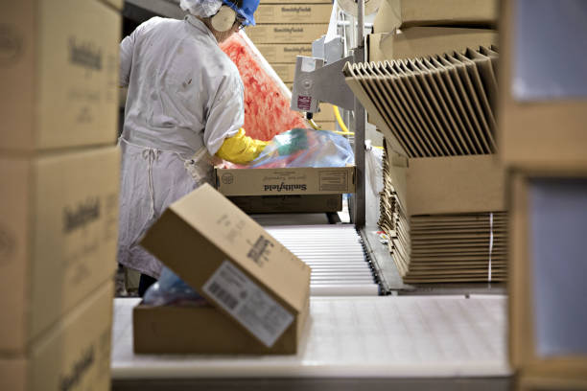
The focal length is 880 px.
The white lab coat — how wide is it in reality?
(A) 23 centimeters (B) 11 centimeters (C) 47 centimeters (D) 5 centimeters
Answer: (C)
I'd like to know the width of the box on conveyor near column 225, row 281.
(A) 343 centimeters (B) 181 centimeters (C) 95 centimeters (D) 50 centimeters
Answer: (D)
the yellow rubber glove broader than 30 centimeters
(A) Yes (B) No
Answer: (B)
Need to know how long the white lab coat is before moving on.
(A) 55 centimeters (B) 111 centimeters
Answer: (B)
